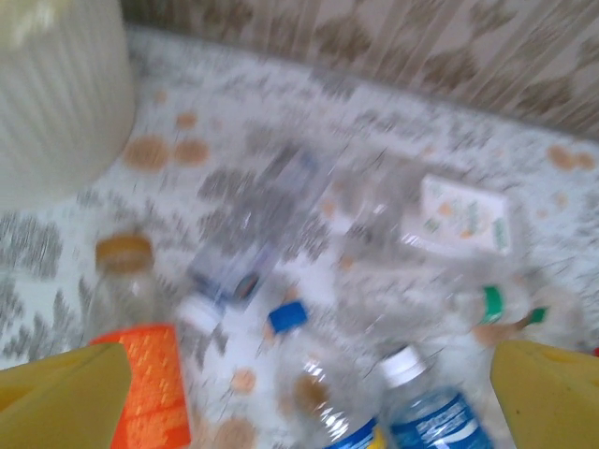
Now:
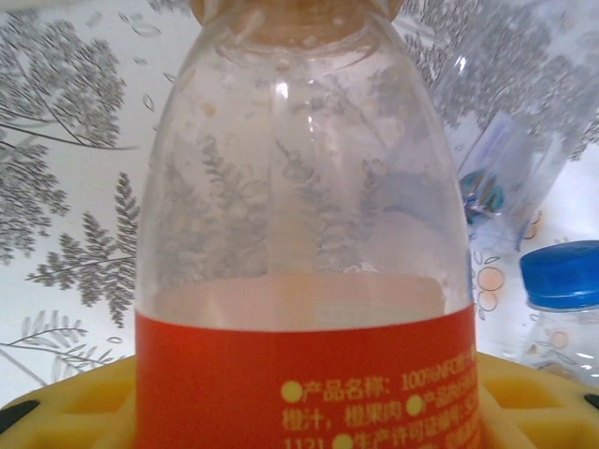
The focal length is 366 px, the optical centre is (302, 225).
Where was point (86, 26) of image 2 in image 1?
[44, 218]
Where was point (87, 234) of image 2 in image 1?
[35, 326]
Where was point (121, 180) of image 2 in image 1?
[57, 294]
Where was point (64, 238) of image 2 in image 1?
[20, 329]
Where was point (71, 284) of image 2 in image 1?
[22, 355]
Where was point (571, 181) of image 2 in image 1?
[312, 272]
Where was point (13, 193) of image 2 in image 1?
out of view
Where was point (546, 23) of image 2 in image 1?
[292, 195]
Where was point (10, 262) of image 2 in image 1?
out of view
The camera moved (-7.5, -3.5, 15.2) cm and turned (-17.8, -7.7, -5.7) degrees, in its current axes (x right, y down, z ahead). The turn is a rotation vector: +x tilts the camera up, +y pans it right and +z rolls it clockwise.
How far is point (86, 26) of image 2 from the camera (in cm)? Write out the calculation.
Match in image 1: (44, 218)
Lens distortion: small
With the camera's turn undone = (44, 218) rotated by (17.8, 7.7, 5.7) degrees = (106, 82)
Shift in y = 82 - 26 = 56 px
Pixels from centre = 82 - 225 = -143 px
Depth = (focal length * move down - pixels from centre * move ahead) / shift = (366 * (-3.5) - (-143) * 15.2) / 56 = (-1281 - (-2173.6)) / 56 = 892.6 / 56 = 15.9 cm
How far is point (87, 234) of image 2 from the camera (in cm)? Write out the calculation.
Match in image 1: (35, 326)
Lens distortion: small
With the camera's turn undone = (35, 326) rotated by (17.8, 7.7, 5.7) degrees = (107, 185)
Shift in y = 185 - 234 = -49 px
Pixels from centre = 185 - 225 = -40 px
Depth = (focal length * move down - pixels from centre * move ahead) / shift = (366 * (-3.5) - (-40) * 15.2) / (-49) = (-1281 - (-608)) / (-49) = -673 / (-49) = 13.7 cm
